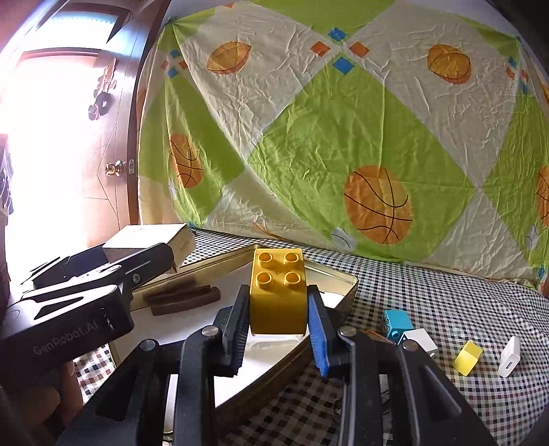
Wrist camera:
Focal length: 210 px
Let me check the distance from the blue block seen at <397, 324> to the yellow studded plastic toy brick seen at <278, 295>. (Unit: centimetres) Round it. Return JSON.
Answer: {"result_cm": 18}
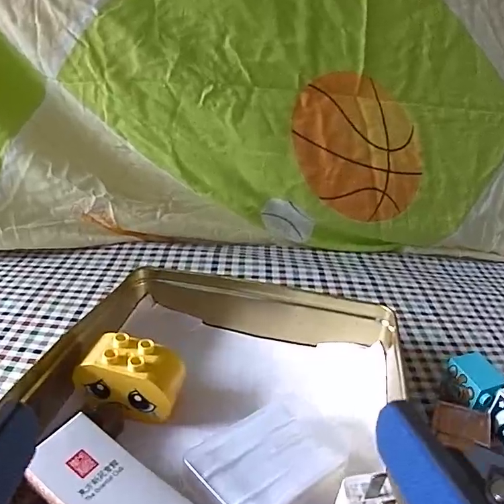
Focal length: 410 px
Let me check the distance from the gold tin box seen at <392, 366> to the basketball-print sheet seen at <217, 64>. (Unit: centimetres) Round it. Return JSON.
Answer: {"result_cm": 30}
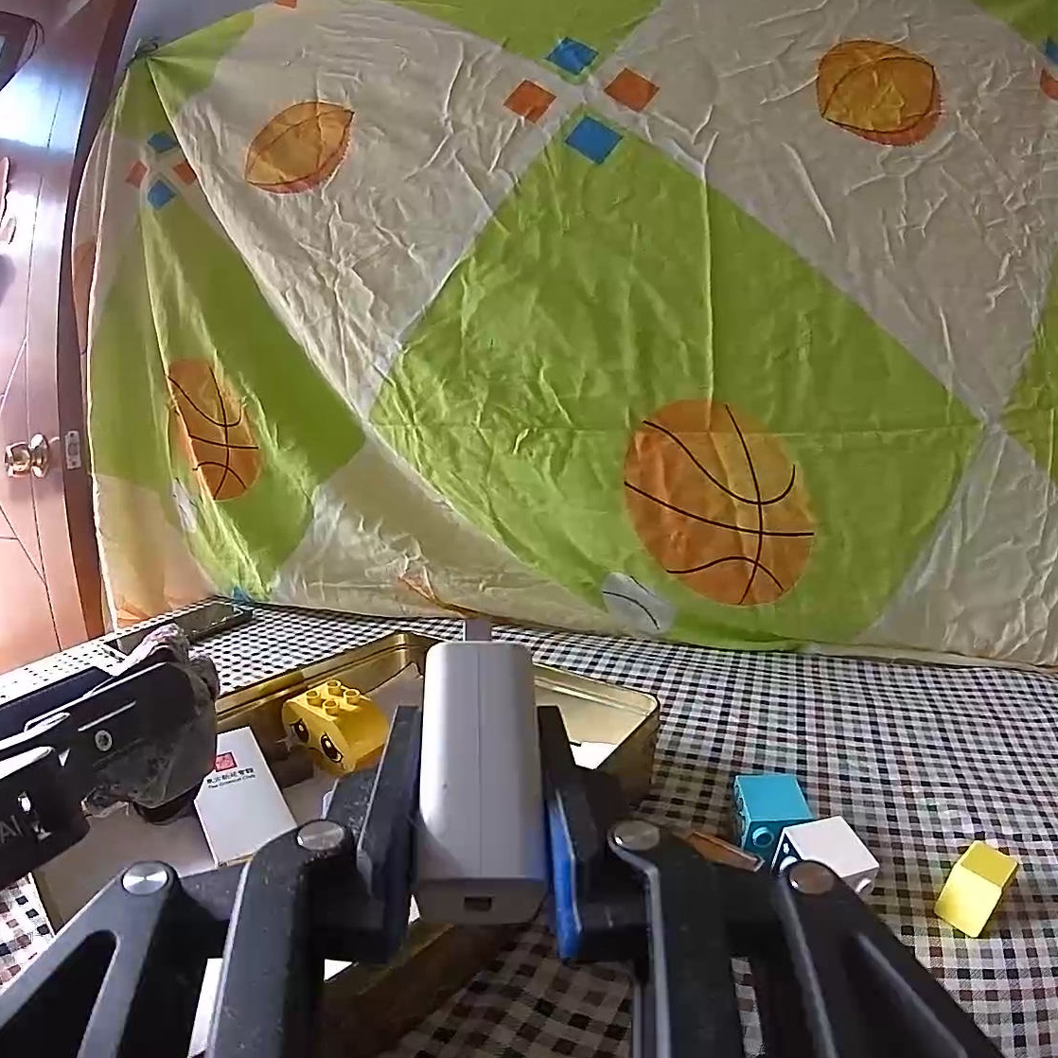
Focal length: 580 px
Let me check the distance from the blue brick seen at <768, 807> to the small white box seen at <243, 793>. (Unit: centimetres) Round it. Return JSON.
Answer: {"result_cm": 24}
